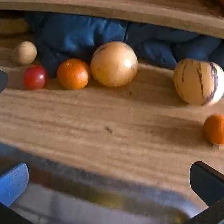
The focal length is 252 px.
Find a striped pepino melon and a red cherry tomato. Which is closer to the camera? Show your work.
Striped pepino melon: pixel (199, 82), depth ≈ 21.3 cm
Red cherry tomato: pixel (35, 77), depth ≈ 24.6 cm
Depths: 21.3 < 24.6
Answer: striped pepino melon
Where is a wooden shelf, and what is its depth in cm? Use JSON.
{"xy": [106, 1], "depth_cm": 24.0}
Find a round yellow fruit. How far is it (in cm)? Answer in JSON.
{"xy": [114, 63], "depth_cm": 23.7}
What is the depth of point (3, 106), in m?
0.245
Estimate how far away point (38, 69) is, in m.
0.249
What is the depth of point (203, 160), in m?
0.211
